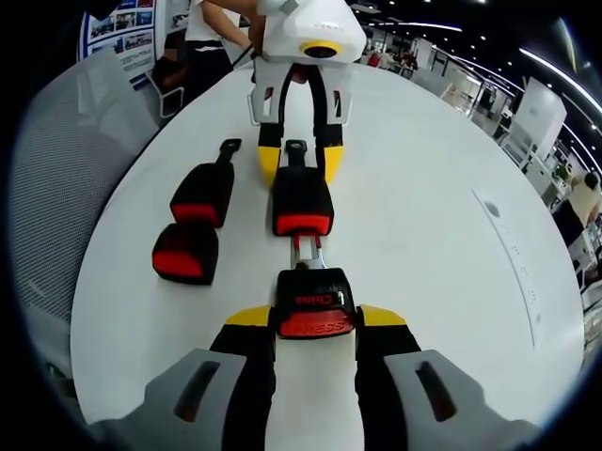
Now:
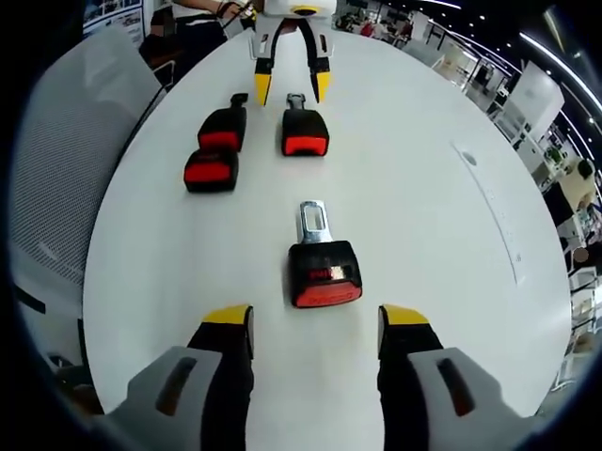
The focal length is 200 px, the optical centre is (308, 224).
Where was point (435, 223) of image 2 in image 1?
[456, 311]
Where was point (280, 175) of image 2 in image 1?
[269, 265]
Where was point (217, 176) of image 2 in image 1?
[187, 270]
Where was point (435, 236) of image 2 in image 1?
[454, 329]
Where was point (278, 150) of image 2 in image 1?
[270, 226]
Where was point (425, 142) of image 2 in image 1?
[447, 198]
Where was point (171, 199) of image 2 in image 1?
[145, 280]
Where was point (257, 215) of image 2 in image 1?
hidden
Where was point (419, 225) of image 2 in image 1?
[439, 320]
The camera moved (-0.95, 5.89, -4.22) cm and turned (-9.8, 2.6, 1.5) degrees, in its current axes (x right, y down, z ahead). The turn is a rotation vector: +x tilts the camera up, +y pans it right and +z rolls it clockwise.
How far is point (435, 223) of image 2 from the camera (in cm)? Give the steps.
In image 1: (456, 311)
Lens distortion: too large to triangulate
Depth ~ 20.5 cm
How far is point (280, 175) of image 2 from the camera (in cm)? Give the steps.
In image 1: (269, 265)
Lens distortion: small
Corrected for the turn = (269, 265) rotated by (9.8, -2.6, -1.5) degrees = (261, 232)
Disparity in y = 232 - 175 = 57 px
Pixels from centre = 232 - 224 = 8 px
Depth = (focal length * move down - pixels from centre * move ahead) / disparity = (200 * 5.89 - 8 * (-4.22)) / 57 = (1178 - (-33.76)) / 57 = 1211.76 / 57 = 21.3 cm
